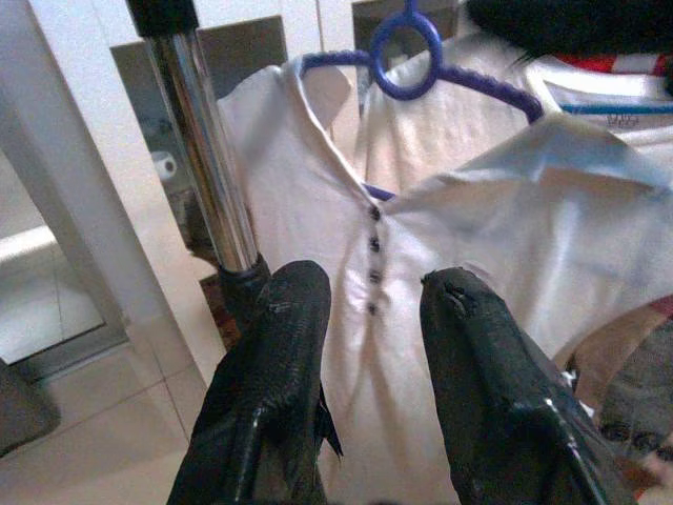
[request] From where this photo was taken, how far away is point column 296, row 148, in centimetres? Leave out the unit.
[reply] 32.1
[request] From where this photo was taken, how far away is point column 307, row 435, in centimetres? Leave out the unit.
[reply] 6.5
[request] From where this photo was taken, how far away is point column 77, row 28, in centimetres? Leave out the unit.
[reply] 50.7
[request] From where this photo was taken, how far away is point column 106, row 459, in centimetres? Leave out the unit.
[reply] 90.3
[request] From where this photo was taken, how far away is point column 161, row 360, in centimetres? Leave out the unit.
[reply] 108.3
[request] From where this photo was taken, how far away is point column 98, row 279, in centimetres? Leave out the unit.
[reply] 100.2
